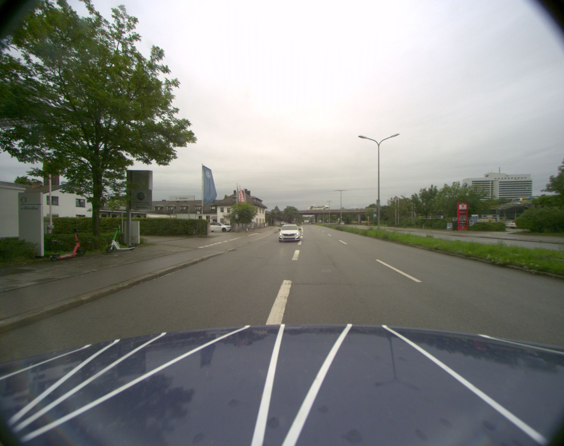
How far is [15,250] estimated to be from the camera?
22.5ft

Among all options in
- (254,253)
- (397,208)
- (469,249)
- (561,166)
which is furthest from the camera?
(397,208)

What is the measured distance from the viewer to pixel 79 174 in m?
11.3

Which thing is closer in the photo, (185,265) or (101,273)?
(101,273)

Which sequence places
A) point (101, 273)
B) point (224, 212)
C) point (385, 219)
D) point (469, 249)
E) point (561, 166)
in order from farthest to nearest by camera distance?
point (385, 219) → point (224, 212) → point (561, 166) → point (469, 249) → point (101, 273)

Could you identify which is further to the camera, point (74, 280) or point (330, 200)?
point (330, 200)

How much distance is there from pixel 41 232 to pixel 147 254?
3.67m

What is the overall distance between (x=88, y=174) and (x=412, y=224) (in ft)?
181

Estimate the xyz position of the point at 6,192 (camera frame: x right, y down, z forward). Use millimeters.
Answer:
(-17193, -2020, 12315)

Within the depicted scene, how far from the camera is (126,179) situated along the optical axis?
12.1 meters

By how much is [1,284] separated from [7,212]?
12.3 m

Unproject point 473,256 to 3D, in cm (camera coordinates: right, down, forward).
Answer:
(696, 115, 723)

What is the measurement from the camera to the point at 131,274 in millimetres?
6620

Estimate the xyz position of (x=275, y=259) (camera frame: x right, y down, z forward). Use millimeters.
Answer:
(-336, 1596, 9162)

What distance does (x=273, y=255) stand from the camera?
10.2 meters

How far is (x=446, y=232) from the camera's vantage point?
2880cm

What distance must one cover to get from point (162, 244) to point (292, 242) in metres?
9.50

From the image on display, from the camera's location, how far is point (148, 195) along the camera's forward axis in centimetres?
1215

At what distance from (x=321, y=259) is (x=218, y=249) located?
7298mm

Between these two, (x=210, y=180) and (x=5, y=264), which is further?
(x=210, y=180)

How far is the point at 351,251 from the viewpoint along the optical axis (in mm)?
10705

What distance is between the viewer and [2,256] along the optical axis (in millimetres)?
6879

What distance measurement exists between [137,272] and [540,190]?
34.3 metres
